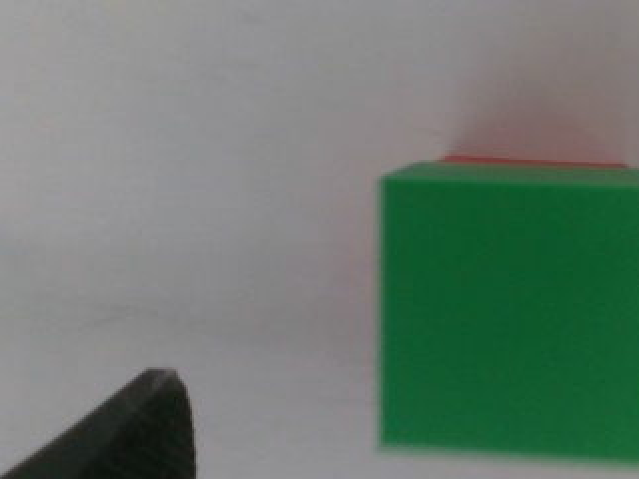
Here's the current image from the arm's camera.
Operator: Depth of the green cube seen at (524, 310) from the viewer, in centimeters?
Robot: 14.0 centimeters
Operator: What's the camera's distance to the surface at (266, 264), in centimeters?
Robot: 25.1 centimeters
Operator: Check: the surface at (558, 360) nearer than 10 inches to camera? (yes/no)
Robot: yes
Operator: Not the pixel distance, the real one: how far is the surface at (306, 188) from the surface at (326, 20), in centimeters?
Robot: 4.5 centimeters
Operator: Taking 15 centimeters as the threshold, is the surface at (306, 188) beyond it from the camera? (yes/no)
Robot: yes
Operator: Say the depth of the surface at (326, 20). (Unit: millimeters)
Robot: 237 millimeters
